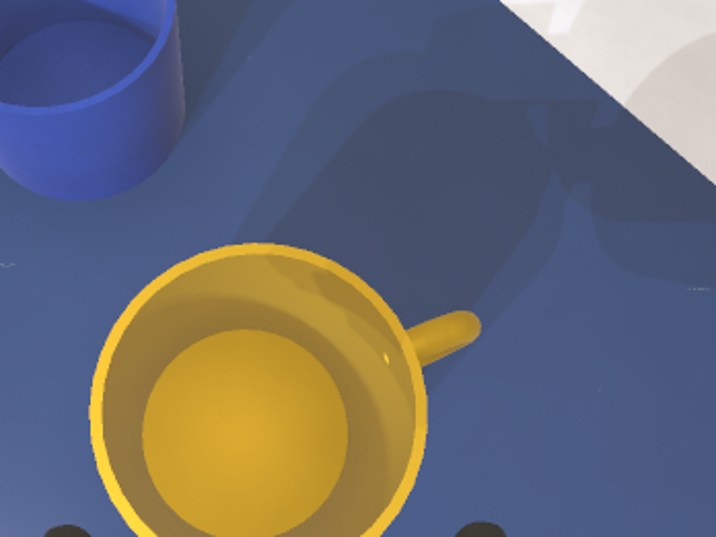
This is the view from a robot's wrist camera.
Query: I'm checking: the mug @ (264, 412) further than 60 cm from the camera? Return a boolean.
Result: False
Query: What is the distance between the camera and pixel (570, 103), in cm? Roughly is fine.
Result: The depth is 36 cm.
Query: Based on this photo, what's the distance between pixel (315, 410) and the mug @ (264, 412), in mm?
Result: Around 21 mm.
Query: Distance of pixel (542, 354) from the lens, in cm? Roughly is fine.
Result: I'd say 32 cm.
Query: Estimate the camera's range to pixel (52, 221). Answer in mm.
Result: It's about 298 mm away.
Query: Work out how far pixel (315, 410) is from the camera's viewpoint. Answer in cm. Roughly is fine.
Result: That's 29 cm.
